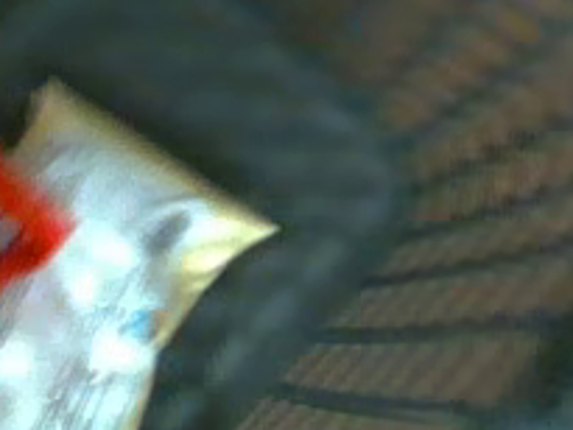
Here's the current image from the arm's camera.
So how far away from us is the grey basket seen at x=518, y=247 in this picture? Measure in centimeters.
36.1cm

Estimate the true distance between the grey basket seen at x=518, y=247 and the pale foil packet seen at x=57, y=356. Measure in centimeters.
20.7cm

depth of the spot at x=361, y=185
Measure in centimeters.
49.2cm

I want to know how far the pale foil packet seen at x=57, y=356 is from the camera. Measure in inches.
16.2in

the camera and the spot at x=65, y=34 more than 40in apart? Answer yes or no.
no

